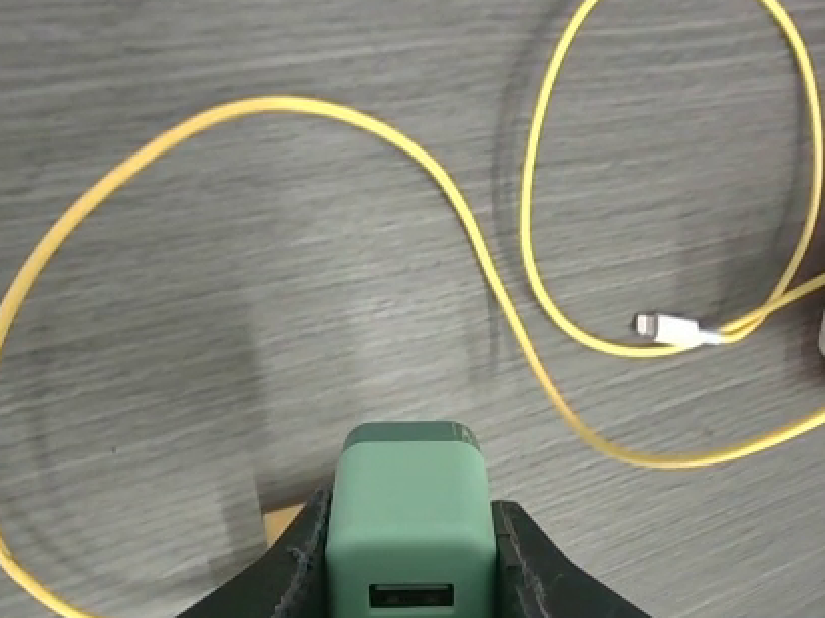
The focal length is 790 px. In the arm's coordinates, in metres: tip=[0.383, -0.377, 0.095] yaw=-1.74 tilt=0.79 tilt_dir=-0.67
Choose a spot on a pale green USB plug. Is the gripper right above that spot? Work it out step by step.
Pale green USB plug: pixel (410, 550)
Going straight down, the gripper lands at: (302, 431)
Gap right in the picture ≈ -0.015 m, after correcting for the viewing angle (in raw pixels, the point is right of the landing spot)
Gap up in the picture ≈ 0.005 m, after correcting for the viewing angle (in raw pixels, the point is below the landing spot)
Picture right, in the arm's axes = (cos(yaw), sin(yaw)) = (cos(-1.74), sin(-1.74)) = (-0.168, -0.986)
Picture up, in the arm's axes = (-sin(yaw), cos(yaw)) = (0.986, -0.168)
Move = gap right × picture right + gap up × picture up = -0.015 × (-0.168, -0.986) + 0.005 × (0.986, -0.168) = (0.007, 0.014) m
New position = tip + move = (0.383, -0.377) + (0.007, 0.014) = (0.390, -0.363) m
Length of the move = √(0.007² + 0.014²) = 0.016 m
Lined up (within 0.02 m)? 0.016 < 0.02, so yes
